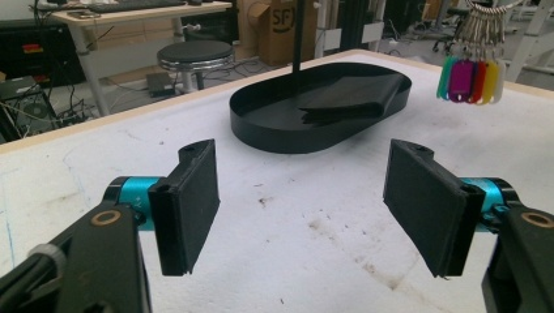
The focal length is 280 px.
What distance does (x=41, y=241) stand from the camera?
0.213m

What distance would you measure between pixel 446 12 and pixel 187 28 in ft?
10.584

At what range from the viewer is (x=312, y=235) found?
219 millimetres

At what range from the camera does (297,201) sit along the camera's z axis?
0.250 metres

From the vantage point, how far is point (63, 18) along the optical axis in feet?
3.645

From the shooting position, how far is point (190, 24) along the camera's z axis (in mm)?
1981

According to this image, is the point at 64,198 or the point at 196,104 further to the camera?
the point at 196,104

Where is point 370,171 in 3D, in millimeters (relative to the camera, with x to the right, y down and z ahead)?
(94, 15, 285)

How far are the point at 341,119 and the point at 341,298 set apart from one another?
189mm

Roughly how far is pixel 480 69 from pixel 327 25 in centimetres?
217.1

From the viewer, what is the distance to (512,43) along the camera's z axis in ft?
10.085

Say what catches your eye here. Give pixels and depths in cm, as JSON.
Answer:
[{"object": "hanging tags", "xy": [468, 78], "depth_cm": 31.0}]

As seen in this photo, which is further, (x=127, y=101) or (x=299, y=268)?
(x=127, y=101)

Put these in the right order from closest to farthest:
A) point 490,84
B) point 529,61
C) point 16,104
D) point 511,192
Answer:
point 511,192 < point 490,84 < point 16,104 < point 529,61

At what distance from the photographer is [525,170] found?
28.9 cm

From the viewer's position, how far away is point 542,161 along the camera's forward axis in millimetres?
302

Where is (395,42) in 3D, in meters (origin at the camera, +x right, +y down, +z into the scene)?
(1.390, -1.347, 3.324)

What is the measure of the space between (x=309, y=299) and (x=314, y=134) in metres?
0.169
